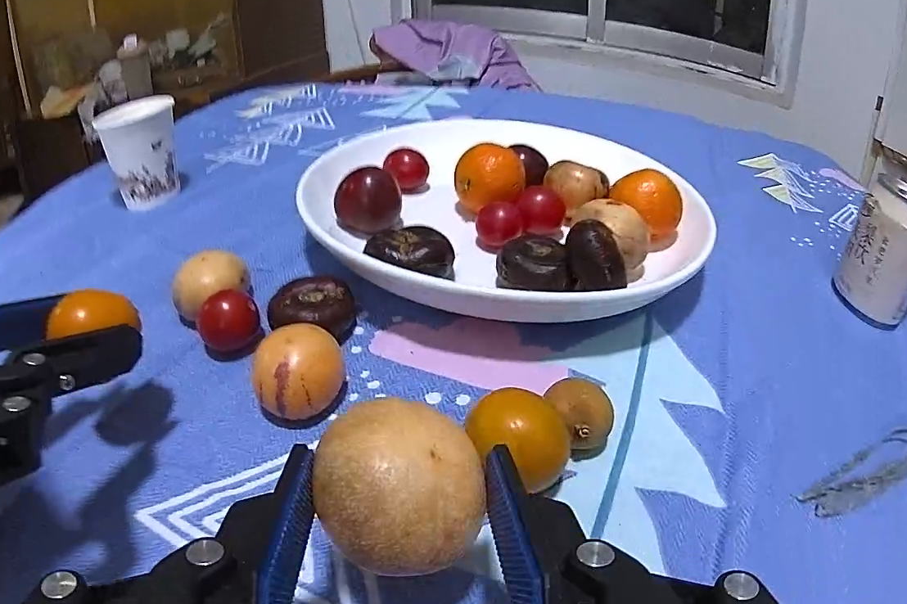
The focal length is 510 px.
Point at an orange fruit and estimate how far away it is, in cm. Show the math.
Location: (488, 173)
Endpoints: (454, 185), (522, 164)
Span in pixels = √((522 - 454)² + (185 - 164)²) = 71 px
Actual span ≈ 4.3 cm
Depth = focal length × actual span / span in pixels = 510 × 4.3 / 71 = 30.9 cm
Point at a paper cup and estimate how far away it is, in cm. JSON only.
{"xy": [133, 132], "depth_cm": 33.1}
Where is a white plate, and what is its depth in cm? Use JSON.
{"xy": [470, 295], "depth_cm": 20.3}
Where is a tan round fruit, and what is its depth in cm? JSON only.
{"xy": [397, 472], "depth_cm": 11.2}
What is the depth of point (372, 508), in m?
0.109
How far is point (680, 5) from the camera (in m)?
1.032
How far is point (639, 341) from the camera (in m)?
0.227
